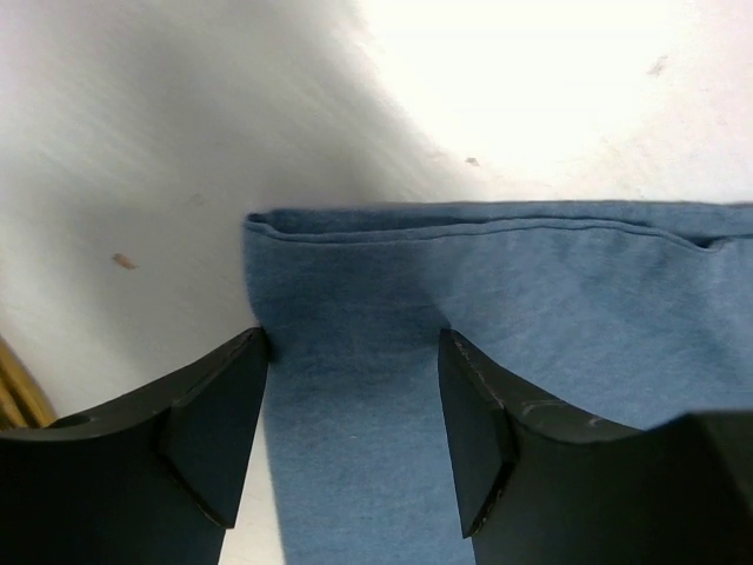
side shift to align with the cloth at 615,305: Right by 9.2cm
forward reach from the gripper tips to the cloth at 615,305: 1.5cm
